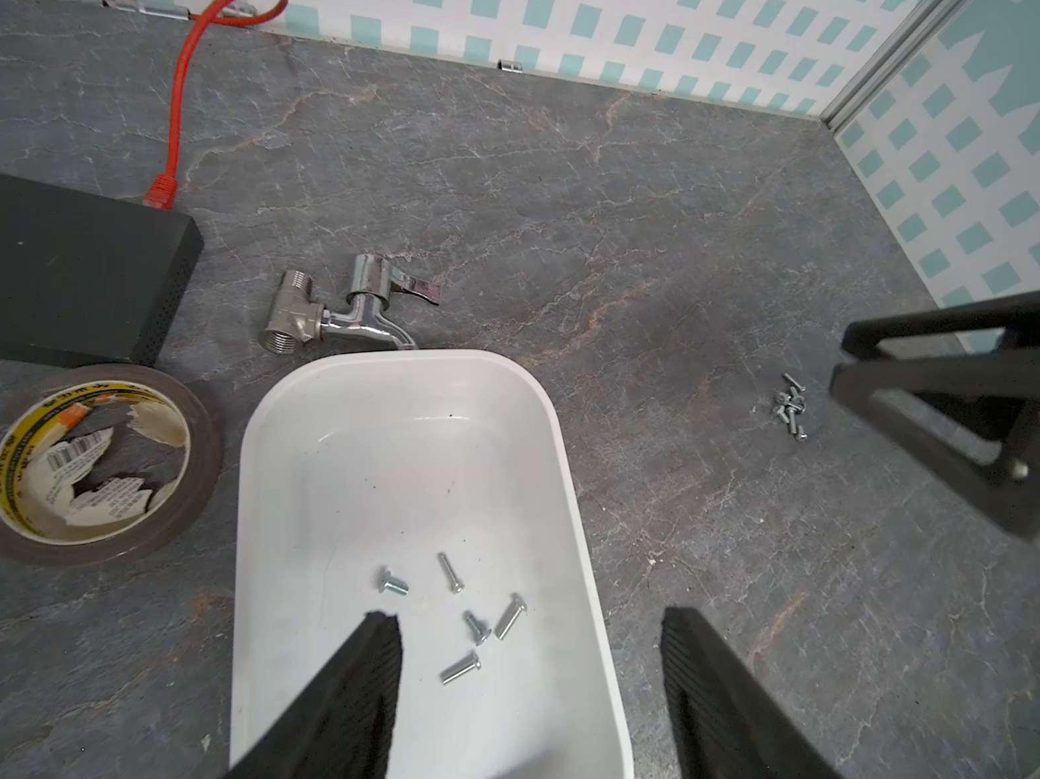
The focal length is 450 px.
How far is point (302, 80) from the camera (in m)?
0.40
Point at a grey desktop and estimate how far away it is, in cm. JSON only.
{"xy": [640, 206], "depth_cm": 47.0}
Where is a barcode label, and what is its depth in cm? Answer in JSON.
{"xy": [72, 453], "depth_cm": 23.2}
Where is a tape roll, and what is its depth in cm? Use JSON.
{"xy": [8, 470], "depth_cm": 21.9}
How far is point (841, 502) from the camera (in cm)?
39.2
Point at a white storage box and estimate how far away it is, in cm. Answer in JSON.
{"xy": [406, 358], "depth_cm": 25.1}
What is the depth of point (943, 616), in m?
0.38
